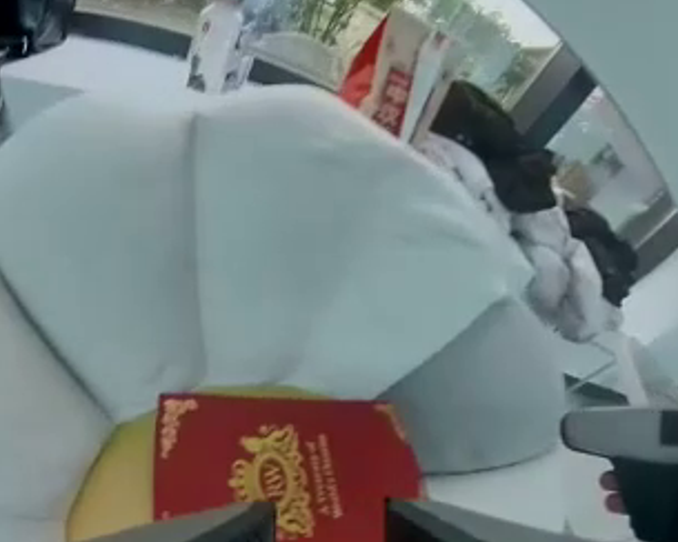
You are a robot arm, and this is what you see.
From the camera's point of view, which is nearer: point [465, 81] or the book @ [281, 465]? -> the book @ [281, 465]
